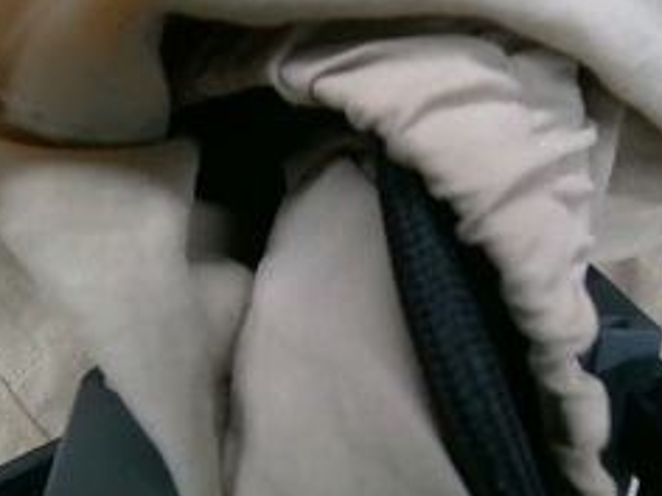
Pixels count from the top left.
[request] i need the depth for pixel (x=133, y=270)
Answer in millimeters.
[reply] 65 mm, roughly.
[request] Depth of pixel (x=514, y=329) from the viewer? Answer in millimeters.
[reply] Around 62 mm.
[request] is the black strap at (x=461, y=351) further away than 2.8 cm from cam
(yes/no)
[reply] yes
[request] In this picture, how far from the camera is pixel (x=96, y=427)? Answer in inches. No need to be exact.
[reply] The camera is 3 in from pixel (x=96, y=427).
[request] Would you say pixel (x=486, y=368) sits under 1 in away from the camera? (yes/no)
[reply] no
